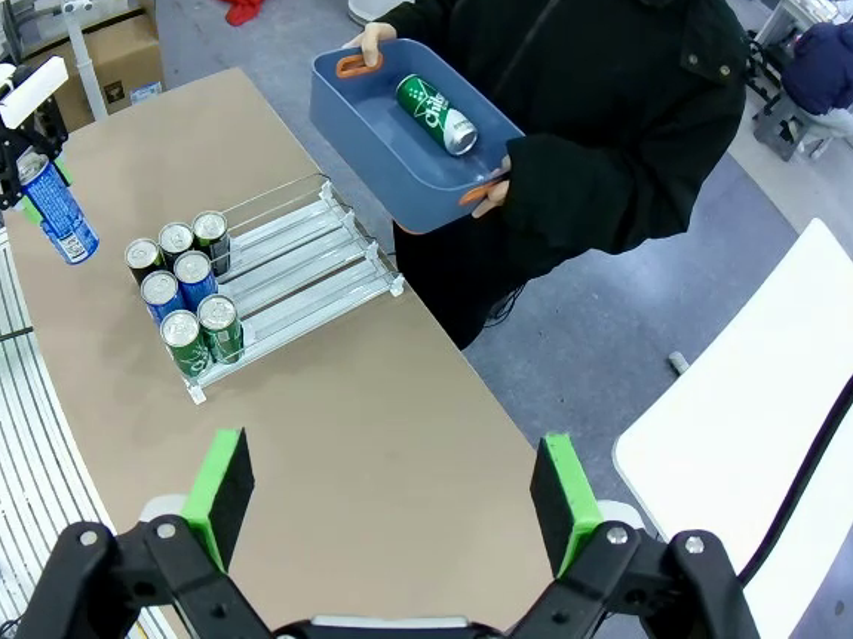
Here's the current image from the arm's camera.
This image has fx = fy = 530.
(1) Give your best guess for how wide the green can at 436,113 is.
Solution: 2.1 inches
